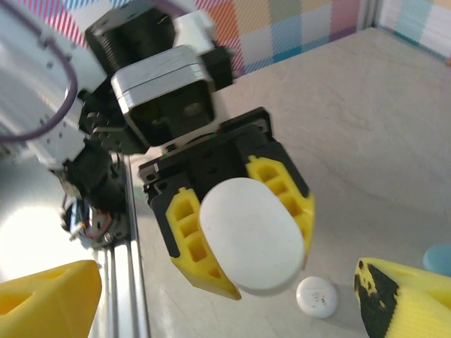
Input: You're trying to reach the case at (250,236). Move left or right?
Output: right
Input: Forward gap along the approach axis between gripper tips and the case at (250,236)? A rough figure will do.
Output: around 33 millimeters
